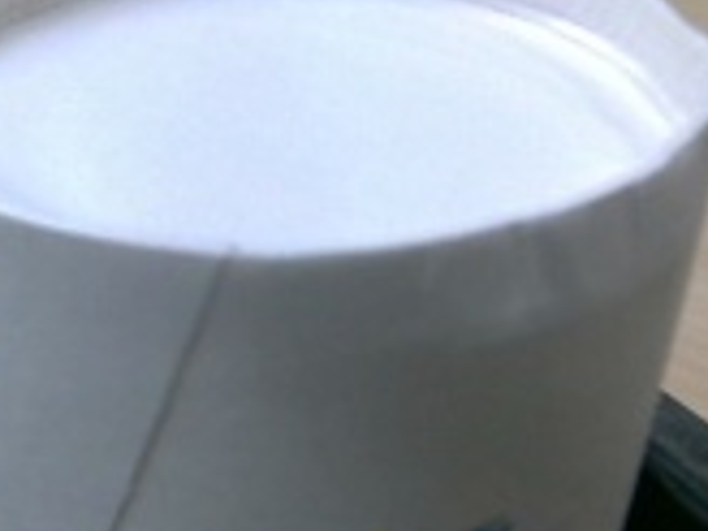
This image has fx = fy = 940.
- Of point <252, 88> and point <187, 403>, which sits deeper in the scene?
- point <252, 88>
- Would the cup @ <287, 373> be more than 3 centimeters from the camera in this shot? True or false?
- true
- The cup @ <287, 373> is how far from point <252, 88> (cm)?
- 2.9 centimeters
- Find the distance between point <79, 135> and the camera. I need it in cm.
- 6.2 centimeters
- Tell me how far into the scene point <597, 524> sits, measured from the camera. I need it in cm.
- 6.7 centimeters
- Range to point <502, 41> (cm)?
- 7.8 centimeters
